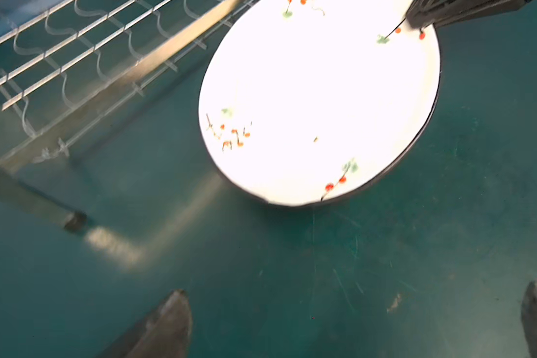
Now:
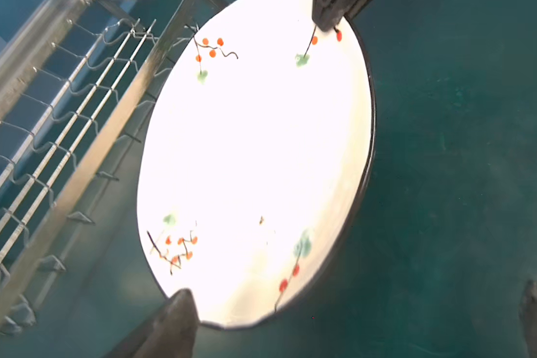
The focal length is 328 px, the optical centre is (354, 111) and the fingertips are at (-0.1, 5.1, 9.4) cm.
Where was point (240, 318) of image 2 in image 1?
[283, 200]
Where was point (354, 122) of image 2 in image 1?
[422, 104]
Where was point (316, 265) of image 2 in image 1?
[360, 182]
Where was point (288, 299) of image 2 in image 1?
[334, 196]
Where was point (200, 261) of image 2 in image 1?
[249, 150]
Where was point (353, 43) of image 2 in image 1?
[433, 45]
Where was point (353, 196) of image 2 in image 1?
[401, 151]
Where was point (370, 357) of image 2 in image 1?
[362, 279]
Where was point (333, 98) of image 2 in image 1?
[407, 82]
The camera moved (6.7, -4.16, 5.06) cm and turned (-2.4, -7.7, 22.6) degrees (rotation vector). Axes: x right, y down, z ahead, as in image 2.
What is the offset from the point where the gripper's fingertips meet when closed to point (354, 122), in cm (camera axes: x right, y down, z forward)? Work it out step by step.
Same point in image 1: (422, 104)
Lens distortion: small
With the camera's turn undone = (422, 104) rotated by (2.4, 7.7, -22.6) degrees = (458, 55)
Parallax in x = 458 - 354 = 104 px
Pixels from centre = 458 - 354 = 104 px
Depth = (focal length × move right - pixels from centre × move ahead) / parallax = (328 × 6.7 - 104 × 5.06) / 104 = (2197.6 - 526.24) / 104 = 1671.36 / 104 = 16.1 cm
Right of the camera = (x - centre x) × depth / focal length = (354 - 354) × 16.1 / 328 = 0.0 cm
Down from the camera = (y - centre y) × depth / focal length = (122 - 111) × 16.1 / 328 = 0.5 cm
Offset = (right, down, depth) - fingertips = (0.0, 0.5, 16.1) - (-0.1, 5.1, 9.4) = (0.1, -4.6, 6.7) cm
Would closing now pinch that exact spot? no
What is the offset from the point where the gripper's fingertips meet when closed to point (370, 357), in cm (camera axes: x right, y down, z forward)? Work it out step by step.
Same point in image 1: (362, 279)
Lens distortion: small
With the camera's turn undone = (362, 279) rotated by (2.4, 7.7, -22.6) degrees = (467, 242)
Parallax in y = 242 - 357 = -115 px
Pixels from centre = 242 - 111 = 131 px
Depth = (focal length × move down - pixels from centre × move ahead) / parallax = (328 × (-4.16) - 131 × 5.06) / (-115) = (-1364.48 - 662.86) / (-115) = -2027.34 / (-115) = 17.6 cm
Right of the camera ≈ 0.9 cm
Down from the camera ≈ 12.2 cm
Offset = (right, down, depth) - fingertips = (0.9, 12.2, 17.6) - (-0.1, 5.1, 9.4) = (1.0, 7.1, 8.2) cm
Would closing now pinch that exact spot? no
